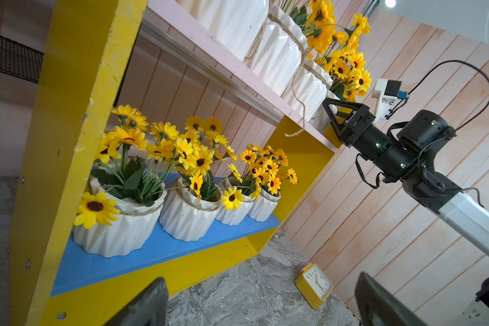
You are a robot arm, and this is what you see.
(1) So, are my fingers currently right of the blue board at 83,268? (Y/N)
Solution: Y.
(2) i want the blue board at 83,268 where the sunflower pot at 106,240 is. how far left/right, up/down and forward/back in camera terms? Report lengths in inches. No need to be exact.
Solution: 1 to the right; 1 up; 0 forward
